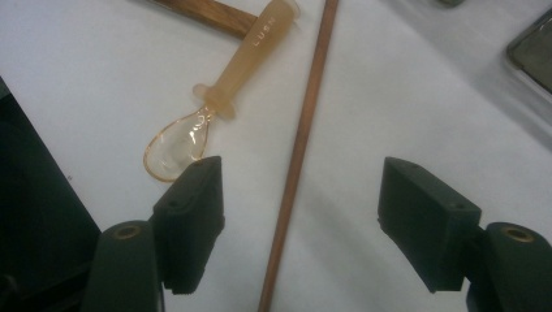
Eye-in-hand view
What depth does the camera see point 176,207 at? Its depth is about 6.9 centimeters.
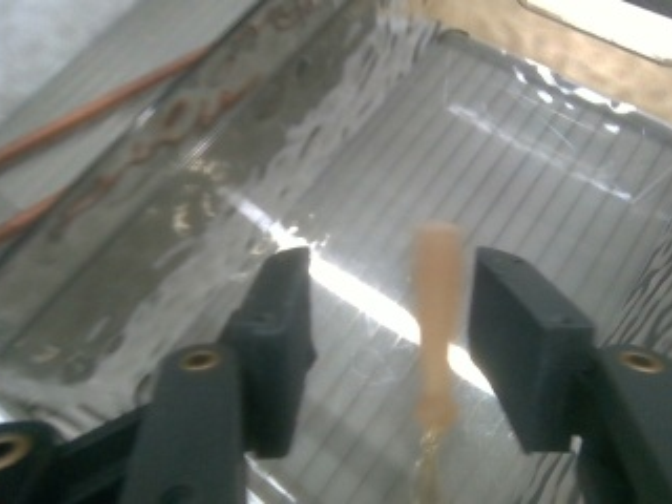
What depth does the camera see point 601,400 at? Its depth is about 6.3 centimeters.
